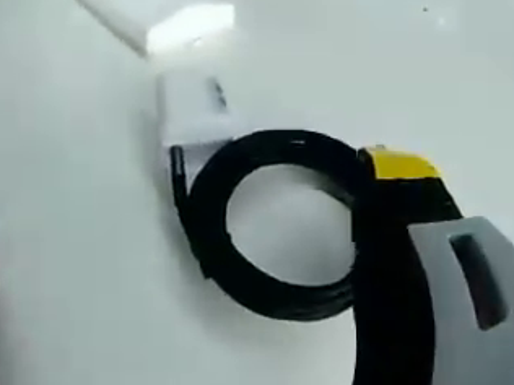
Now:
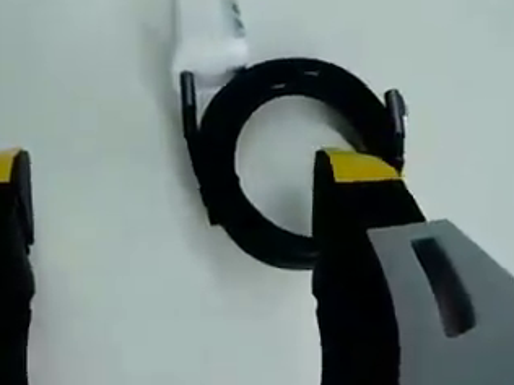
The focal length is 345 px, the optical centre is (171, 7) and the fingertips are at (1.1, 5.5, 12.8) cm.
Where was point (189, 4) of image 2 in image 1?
[174, 85]
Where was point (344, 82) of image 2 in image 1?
[331, 148]
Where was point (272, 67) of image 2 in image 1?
[259, 138]
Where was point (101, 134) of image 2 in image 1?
[92, 207]
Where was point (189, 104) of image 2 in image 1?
[178, 174]
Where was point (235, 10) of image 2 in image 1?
[218, 90]
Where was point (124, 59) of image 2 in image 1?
[114, 142]
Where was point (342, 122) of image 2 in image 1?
[331, 185]
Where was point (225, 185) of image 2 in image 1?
[217, 243]
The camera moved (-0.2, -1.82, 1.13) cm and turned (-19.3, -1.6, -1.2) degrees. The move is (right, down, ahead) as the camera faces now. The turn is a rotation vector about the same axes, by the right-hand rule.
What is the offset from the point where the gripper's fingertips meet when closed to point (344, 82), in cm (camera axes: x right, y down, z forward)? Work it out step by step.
Same point in image 1: (331, 148)
Lens distortion: too large to triangulate
Depth ≈ 14.4 cm
Right of the camera ≈ 8.0 cm
Down from the camera ≈ 3.5 cm
From the fingertips = (right, down, depth) - fingertips = (8.0, 3.5, 14.4) - (1.1, 5.5, 12.8) = (6.9, -2.0, 1.6) cm
Between the fingers? no
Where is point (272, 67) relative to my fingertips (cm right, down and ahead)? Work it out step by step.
Same point in image 1: (259, 138)
Lens distortion: too large to triangulate
Depth ≈ 14.6 cm
Right of the camera = (x - centre x) · depth / focal length = (272 - 171) · 14.6 / 345 = 4.3 cm
Down from the camera = (y - centre y) · depth / focal length = (67 - 7) · 14.6 / 345 = 2.5 cm
From the fingertips = (right, down, depth) - fingertips = (4.3, 2.5, 14.6) - (1.1, 5.5, 12.8) = (3.2, -3.0, 1.8) cm
Between the fingers? no
